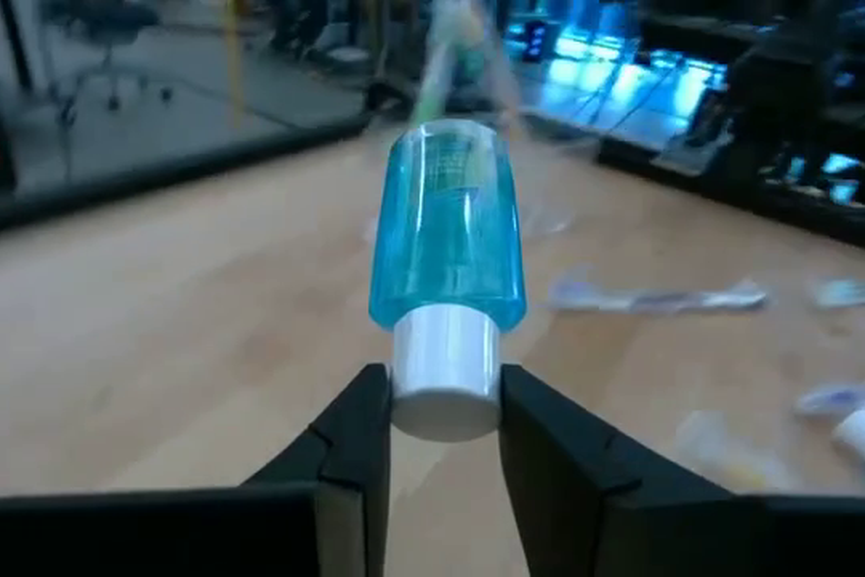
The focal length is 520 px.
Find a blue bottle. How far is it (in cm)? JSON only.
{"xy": [449, 287], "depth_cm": 10.4}
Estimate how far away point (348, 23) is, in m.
4.069
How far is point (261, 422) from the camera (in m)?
0.244
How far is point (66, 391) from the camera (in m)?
0.241
